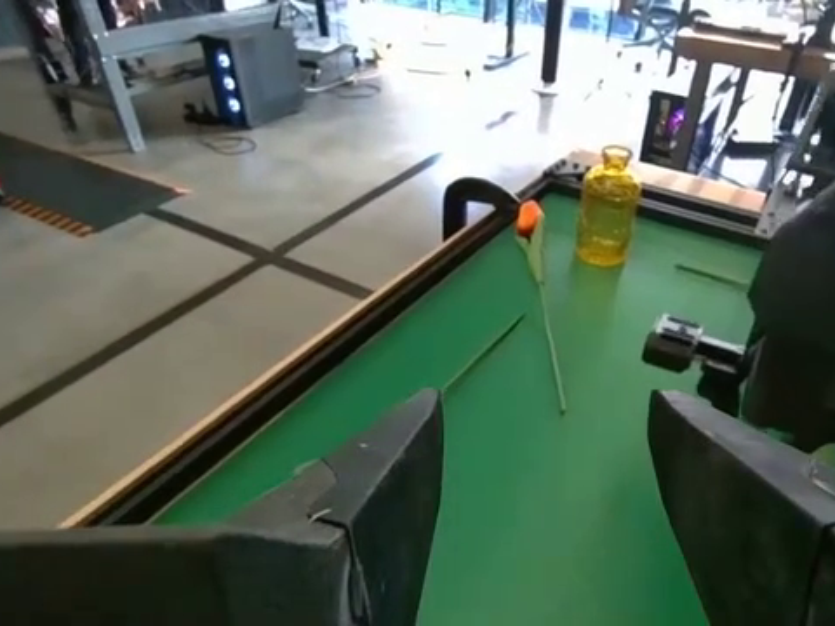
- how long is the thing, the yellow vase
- about 131 millimetres
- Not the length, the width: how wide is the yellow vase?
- about 59 millimetres
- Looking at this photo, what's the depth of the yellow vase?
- about 607 millimetres
